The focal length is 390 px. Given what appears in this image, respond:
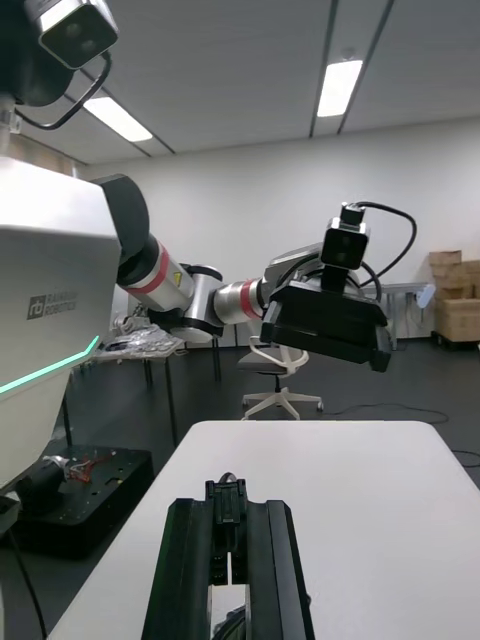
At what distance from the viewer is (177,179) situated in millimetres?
5231

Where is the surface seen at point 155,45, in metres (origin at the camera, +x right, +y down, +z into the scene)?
(-0.559, -1.955, 2.755)

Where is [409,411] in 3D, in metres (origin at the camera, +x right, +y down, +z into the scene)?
(1.358, 0.702, 3.036)

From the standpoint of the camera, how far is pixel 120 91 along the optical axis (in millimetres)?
3419

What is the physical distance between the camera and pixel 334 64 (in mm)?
3165

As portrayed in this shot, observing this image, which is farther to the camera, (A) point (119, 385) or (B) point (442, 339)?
(B) point (442, 339)

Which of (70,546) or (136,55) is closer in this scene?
(70,546)

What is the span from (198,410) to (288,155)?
342.2cm

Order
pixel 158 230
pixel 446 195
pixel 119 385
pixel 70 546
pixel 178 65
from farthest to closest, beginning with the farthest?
pixel 158 230
pixel 446 195
pixel 119 385
pixel 178 65
pixel 70 546

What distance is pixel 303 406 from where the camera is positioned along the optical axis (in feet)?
10.803

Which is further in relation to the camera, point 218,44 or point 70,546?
point 218,44

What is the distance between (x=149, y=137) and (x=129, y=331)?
2.613 m

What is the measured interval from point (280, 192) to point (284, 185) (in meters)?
0.099

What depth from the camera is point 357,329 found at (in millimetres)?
390

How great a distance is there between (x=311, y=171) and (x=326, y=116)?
74.4 centimetres

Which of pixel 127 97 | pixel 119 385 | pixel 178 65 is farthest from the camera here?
pixel 119 385

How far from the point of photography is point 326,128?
4612mm

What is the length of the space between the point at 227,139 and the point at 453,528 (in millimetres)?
4856

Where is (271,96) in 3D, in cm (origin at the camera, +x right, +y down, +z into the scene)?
(34.8, -211.5, 367.2)

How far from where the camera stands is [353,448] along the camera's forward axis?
3.367 ft

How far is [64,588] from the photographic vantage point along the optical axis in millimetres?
1605

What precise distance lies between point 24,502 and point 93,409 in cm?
162.6

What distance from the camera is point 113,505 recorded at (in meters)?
1.924
